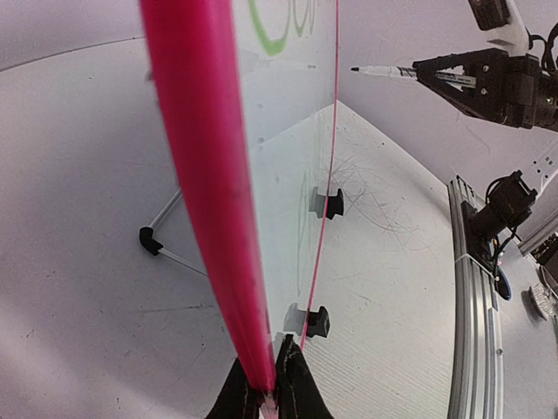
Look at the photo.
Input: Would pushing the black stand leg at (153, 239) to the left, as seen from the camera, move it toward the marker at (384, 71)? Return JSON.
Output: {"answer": "no"}
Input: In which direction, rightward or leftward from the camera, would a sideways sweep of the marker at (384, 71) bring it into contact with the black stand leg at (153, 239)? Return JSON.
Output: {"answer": "leftward"}
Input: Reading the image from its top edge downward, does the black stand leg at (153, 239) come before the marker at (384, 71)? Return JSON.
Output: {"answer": "no"}
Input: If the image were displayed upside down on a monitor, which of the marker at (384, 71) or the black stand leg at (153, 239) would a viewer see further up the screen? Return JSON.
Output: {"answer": "the black stand leg"}
